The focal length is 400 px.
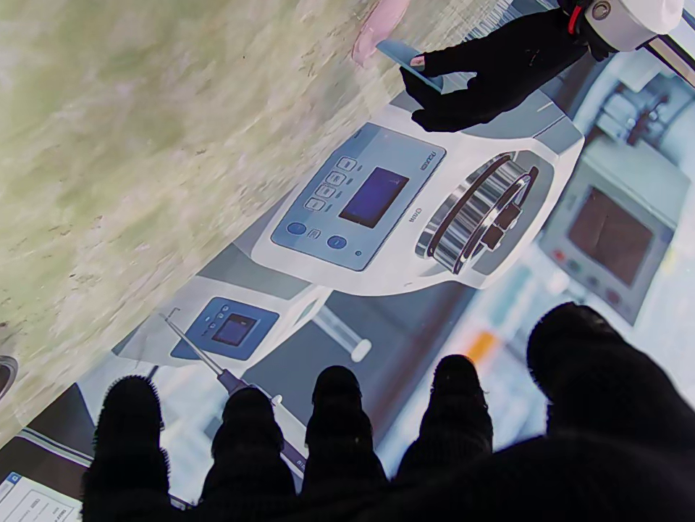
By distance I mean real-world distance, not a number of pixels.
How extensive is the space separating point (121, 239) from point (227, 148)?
109 millimetres

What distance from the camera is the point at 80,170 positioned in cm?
19.7

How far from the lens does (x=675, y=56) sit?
3.557 feet

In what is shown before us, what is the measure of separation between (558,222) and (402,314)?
0.391 metres

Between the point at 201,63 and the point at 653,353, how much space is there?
872mm

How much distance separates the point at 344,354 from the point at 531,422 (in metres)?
0.319

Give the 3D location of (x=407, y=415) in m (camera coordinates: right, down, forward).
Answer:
(0.089, 0.230, 0.591)

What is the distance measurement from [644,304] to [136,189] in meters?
0.888

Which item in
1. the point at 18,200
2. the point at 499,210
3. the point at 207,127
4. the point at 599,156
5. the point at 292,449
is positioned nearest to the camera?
the point at 18,200

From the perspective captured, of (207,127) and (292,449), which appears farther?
(292,449)

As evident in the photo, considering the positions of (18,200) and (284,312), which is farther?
(284,312)

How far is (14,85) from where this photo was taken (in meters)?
0.137

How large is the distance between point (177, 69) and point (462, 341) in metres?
0.575

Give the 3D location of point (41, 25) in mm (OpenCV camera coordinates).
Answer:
(-104, -80, 129)

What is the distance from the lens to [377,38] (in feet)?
1.299

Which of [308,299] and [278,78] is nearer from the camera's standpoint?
[278,78]

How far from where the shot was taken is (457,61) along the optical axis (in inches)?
14.11

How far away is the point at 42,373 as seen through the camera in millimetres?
353

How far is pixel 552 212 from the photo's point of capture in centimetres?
79.7

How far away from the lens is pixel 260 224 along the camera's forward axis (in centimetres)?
63.9

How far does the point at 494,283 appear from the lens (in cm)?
70.4

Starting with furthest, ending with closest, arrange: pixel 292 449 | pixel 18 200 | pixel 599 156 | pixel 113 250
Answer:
pixel 599 156 > pixel 292 449 > pixel 113 250 > pixel 18 200

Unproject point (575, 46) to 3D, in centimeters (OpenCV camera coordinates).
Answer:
(18.3, -17.2, 32.4)
